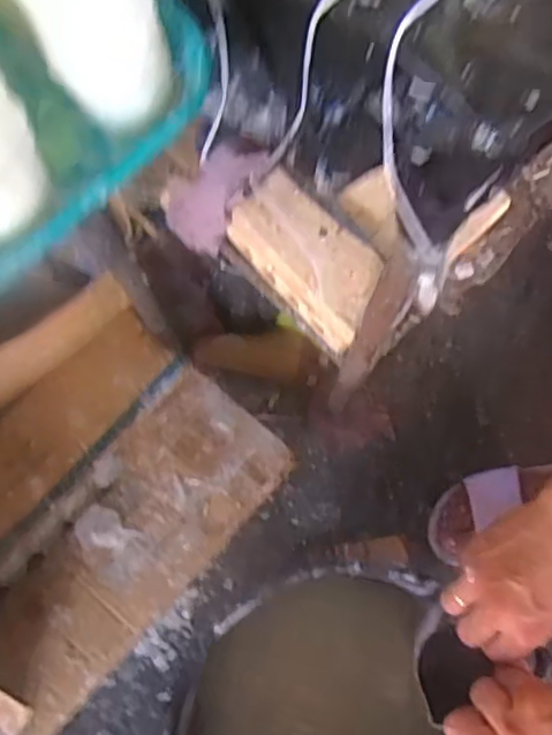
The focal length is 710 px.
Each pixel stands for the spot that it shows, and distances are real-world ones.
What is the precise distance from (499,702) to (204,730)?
1.768ft

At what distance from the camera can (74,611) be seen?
85.6cm

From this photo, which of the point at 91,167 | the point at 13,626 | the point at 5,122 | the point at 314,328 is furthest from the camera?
the point at 13,626

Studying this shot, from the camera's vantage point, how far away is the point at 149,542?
2.848 ft

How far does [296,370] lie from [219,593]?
1.090 ft

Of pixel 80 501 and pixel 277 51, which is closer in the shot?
pixel 277 51

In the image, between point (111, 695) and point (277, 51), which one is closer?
point (277, 51)

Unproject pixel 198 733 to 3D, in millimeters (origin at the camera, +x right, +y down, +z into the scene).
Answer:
(-97, 461, 901)

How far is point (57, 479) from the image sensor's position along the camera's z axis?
86.6 centimetres

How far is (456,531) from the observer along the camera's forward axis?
0.98 m

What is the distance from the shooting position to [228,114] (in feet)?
1.44

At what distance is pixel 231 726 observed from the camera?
2.990 ft

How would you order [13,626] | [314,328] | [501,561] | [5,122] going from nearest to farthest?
[5,122] < [501,561] < [314,328] < [13,626]

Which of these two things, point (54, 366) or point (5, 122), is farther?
point (54, 366)

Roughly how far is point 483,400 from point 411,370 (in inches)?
4.89

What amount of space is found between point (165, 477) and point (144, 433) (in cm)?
6.4

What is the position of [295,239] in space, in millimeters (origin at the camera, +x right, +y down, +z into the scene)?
(19, -122, 677)

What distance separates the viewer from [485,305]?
3.588 feet

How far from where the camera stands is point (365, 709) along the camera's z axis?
949 millimetres

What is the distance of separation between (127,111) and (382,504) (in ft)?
2.62

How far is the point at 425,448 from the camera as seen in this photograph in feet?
3.48

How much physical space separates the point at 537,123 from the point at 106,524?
0.72 metres

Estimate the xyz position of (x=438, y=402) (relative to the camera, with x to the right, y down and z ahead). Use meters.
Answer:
(0.246, 0.053, 1.071)
